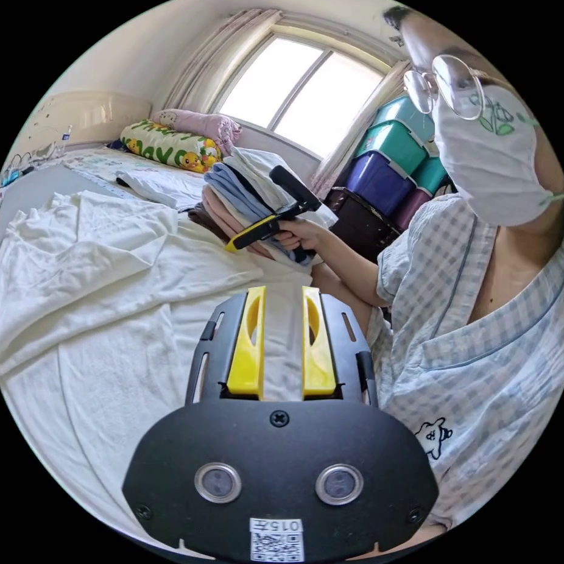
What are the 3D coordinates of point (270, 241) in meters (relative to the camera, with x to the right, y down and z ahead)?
(-0.025, -0.090, 0.373)

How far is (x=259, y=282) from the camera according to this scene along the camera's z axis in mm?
296

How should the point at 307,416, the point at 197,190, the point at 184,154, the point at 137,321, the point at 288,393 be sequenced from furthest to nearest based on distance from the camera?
the point at 184,154, the point at 197,190, the point at 288,393, the point at 137,321, the point at 307,416

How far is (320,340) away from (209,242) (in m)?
0.304

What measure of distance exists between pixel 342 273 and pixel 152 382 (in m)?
0.365

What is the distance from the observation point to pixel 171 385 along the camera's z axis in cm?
11.6

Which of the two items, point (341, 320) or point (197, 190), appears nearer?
point (341, 320)

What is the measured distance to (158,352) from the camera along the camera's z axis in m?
0.131

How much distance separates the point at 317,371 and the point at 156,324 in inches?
6.75

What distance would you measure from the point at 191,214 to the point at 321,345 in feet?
1.465

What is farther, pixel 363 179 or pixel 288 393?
pixel 363 179

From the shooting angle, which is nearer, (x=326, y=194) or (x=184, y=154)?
(x=184, y=154)

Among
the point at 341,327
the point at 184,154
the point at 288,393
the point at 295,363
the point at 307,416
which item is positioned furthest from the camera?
the point at 184,154

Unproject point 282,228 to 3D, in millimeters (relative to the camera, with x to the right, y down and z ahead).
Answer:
(1, -102, 316)

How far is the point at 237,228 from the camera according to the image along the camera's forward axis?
37.0cm

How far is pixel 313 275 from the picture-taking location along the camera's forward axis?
0.411 metres

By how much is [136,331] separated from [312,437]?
0.182 meters

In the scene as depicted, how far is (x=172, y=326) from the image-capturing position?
16.0 centimetres

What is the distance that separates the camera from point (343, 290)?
0.377 m

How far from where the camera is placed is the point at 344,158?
3.485ft

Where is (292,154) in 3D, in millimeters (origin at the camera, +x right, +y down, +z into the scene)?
(90, -1106, 1245)

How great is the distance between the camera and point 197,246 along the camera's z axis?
0.287m

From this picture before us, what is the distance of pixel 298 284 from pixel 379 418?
312 millimetres
